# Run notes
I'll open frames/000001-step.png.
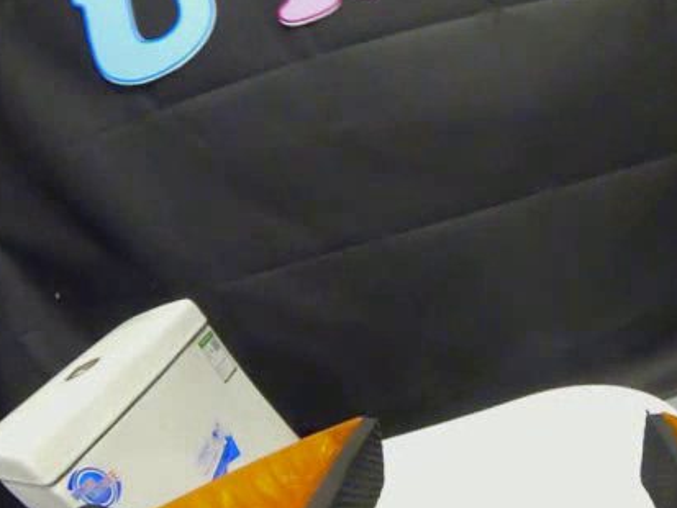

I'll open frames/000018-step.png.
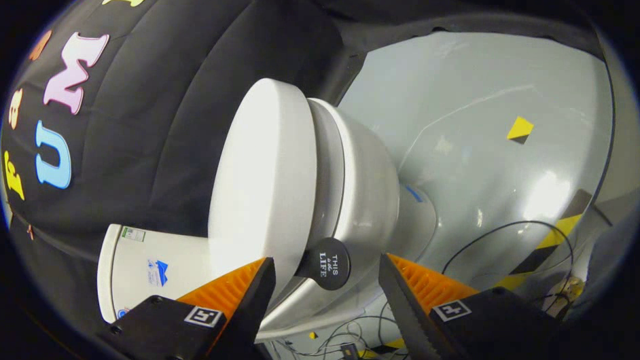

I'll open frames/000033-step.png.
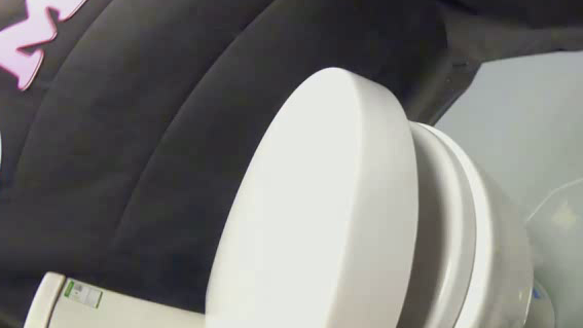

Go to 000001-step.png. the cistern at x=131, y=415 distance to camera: 0.467 metres.
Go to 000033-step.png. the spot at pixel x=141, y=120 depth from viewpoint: 0.747 metres.
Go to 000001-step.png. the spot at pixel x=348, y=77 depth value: 0.882 metres.
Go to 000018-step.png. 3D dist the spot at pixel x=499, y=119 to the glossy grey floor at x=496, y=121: 0.009 metres.
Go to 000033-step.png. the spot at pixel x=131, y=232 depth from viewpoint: 0.823 metres.
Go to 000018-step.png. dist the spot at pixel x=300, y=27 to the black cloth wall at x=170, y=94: 0.565 metres.
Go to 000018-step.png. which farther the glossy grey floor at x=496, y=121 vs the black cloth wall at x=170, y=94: The black cloth wall.
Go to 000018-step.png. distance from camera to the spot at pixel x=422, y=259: 0.428 metres.
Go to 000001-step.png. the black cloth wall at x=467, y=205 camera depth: 0.916 metres.
